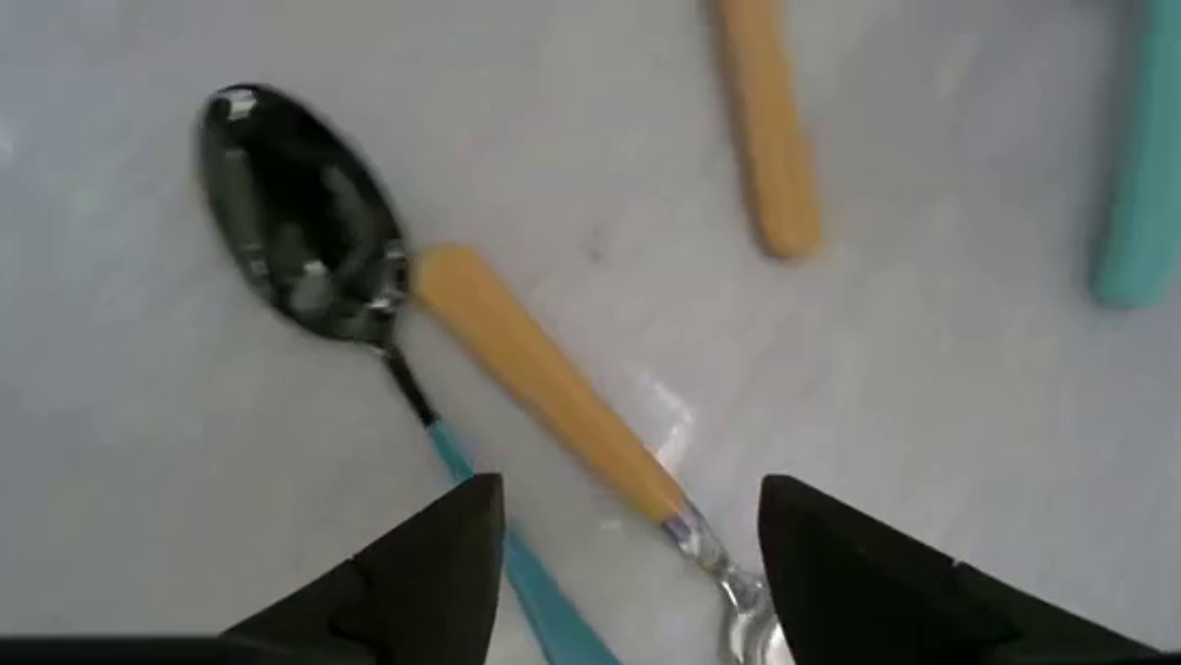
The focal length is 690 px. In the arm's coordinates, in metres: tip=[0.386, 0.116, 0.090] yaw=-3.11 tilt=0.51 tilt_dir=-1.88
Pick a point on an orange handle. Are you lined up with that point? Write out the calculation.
Orange handle: at (548, 406)
Going straight down, the gripper lands at: (547, 489)
Gap right in the image: about -0.001 m
Gap up in the image: about 0.023 m
Image right, in the arm's axes = (cos(yaw), sin(yaw)) = (cos(-3.11), sin(-3.11)) = (-1.000, -0.032)
Image up, in the arm's axes = (-sin(yaw), cos(yaw)) = (0.032, -1.000)
Move = gap right * image right + gap up * image up = -0.001 * (-1.000, -0.032) + 0.023 * (0.032, -1.000) = (0.002, -0.023) m
New position = tip + move = (0.386, 0.116) + (0.002, -0.023) = (0.388, 0.093) m
Length of the move = sqrt(0.002^2 + (-0.023)^2) = 0.023 m
Lined up (within 0.02 m)? 0.023 >= 0.02, so no
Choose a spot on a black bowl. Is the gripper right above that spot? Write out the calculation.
Black bowl: at (303, 214)
Going straight down, the gripper lands at: (547, 489)
Gap right in the image: about -0.064 m
Gap up in the image: about 0.068 m
Image right, in the arm's axes = (cos(yaw), sin(yaw)) = (cos(-3.11), sin(-3.11)) = (-1.000, -0.032)
Image up, in the arm's axes = (-sin(yaw), cos(yaw)) = (0.032, -1.000)
Move = gap right * image right + gap up * image up = -0.064 * (-1.000, -0.032) + 0.068 * (0.032, -1.000) = (0.066, -0.066) m
New position = tip + move = (0.386, 0.116) + (0.066, -0.066) = (0.452, 0.050) m
Length of the move = sqrt(0.066^2 + (-0.066)^2) = 0.093 m
Lined up (within 0.02 m)? 0.093 >= 0.02, so no
